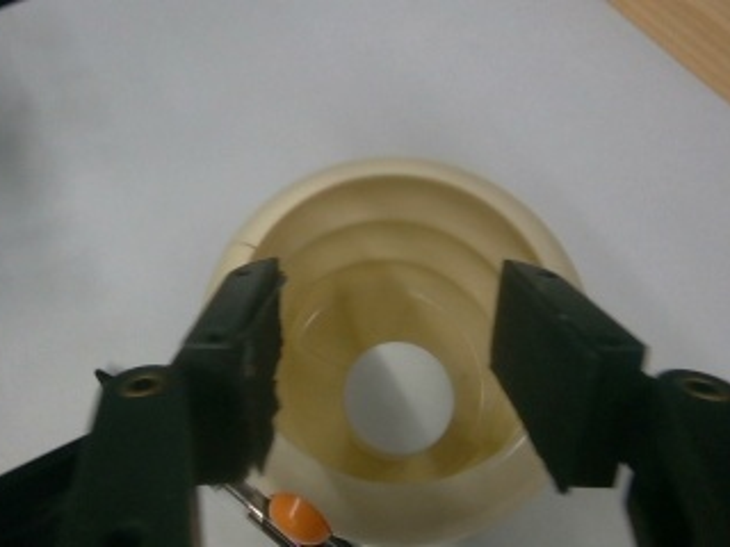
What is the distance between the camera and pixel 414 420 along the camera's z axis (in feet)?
0.361

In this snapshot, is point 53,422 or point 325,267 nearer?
point 325,267

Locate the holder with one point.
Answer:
[393, 340]

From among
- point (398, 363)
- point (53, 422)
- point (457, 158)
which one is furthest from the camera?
point (457, 158)

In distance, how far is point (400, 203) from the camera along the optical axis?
0.492 ft

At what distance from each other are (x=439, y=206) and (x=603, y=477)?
90 mm

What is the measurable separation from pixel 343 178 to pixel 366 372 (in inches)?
2.09

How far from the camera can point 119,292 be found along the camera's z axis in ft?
0.747

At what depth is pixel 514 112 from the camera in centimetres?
26.5

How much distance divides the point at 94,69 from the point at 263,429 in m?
0.289

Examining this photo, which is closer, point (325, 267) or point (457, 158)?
point (325, 267)

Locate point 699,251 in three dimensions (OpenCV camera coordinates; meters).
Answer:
(0.152, -0.010, 0.233)

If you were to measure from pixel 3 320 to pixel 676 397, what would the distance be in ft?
0.862

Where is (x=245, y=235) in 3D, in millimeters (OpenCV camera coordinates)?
(-32, -10, 130)

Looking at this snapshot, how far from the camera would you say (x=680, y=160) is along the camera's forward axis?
0.252m

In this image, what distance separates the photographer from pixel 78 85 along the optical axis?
279 mm

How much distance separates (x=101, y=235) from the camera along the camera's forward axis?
0.240m

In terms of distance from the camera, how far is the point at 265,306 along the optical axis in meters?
0.084
